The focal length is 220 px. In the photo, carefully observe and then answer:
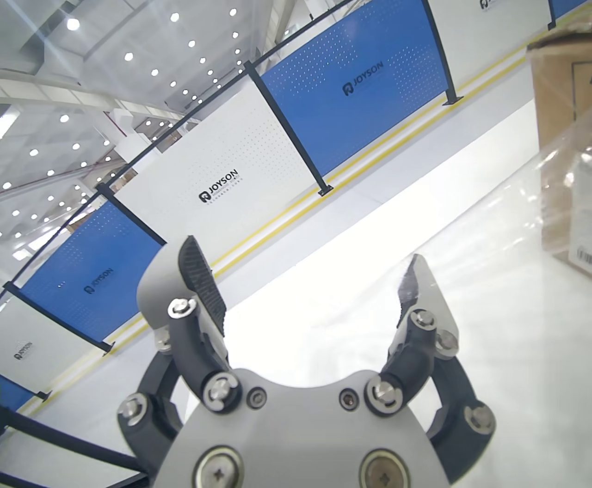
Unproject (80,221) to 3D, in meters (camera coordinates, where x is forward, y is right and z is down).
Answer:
(1.700, -1.807, -0.181)

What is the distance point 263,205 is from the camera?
6.818 feet

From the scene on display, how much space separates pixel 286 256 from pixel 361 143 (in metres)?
1.250

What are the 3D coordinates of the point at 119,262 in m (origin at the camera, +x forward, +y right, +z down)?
(1.907, -1.632, 0.170)

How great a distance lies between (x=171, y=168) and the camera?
1.749 meters

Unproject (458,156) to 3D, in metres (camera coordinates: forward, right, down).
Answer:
(0.347, 0.252, -0.141)

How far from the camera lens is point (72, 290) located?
74.11 inches

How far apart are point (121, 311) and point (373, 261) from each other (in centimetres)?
267.5

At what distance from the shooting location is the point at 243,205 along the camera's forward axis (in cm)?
203.0

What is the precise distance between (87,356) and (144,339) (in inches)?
37.58

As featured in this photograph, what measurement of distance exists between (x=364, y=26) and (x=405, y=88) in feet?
1.942

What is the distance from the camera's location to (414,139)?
184.3cm

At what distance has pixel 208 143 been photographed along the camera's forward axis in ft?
5.702

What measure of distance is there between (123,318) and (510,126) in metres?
2.941

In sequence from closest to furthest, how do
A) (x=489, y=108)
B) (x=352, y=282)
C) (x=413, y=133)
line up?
(x=352, y=282) < (x=489, y=108) < (x=413, y=133)

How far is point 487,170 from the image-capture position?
0.947 feet

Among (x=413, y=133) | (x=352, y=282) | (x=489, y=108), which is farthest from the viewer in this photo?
(x=413, y=133)

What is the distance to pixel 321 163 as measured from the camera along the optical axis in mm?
2002

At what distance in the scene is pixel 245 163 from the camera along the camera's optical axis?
186.8 cm

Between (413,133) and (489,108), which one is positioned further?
(413,133)

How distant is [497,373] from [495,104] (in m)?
2.208

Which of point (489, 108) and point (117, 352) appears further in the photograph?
point (117, 352)

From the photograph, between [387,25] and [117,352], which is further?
[117,352]
